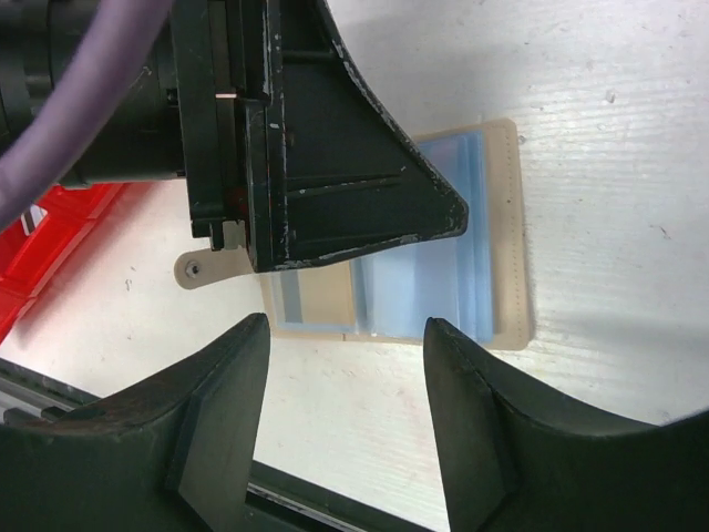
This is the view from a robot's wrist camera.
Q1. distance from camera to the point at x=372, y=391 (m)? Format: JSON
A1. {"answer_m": 0.27}

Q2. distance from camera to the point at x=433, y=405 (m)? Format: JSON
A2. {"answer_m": 0.13}

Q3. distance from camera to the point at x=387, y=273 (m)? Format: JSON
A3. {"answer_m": 0.25}

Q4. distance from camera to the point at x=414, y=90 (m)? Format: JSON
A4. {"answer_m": 0.24}

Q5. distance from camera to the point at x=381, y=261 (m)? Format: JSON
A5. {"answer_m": 0.25}

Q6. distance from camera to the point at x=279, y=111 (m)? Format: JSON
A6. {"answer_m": 0.13}

